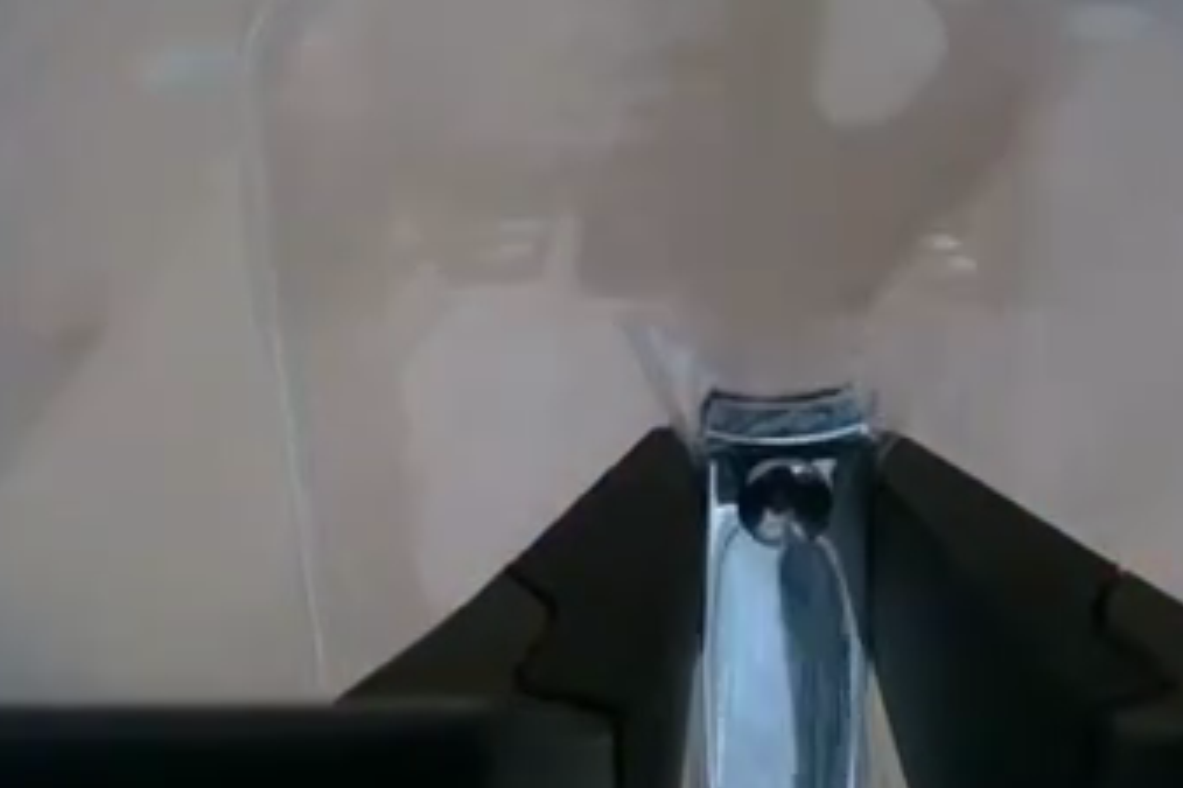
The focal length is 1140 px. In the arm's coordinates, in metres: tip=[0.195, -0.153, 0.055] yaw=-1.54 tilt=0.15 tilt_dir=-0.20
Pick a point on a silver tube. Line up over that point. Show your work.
Silver tube: at (775, 653)
Where the gripper would land: (782, 491)
Error right in the picture ≈ -0.001 m
Error up in the picture ≈ -0.014 m
Picture right, in the arm's axes = (cos(yaw), sin(yaw)) = (cos(-1.54), sin(-1.54)) = (0.031, -1.000)
Picture up, in the arm's axes = (-sin(yaw), cos(yaw)) = (1.000, 0.031)
Move = error right × picture right + error up × picture up = -0.001 × (0.031, -1.000) + (-0.014) × (1.000, 0.031) = (-0.014, 0.001) m
Target = tip + move = (0.195, -0.153) + (-0.014, 0.001) = (0.181, -0.152) m
Distance to move = √((-0.014)² + 0.001²) = 0.014 m
Lined up before the move (within 0.02 m)? 0.014 < 0.02, so yes
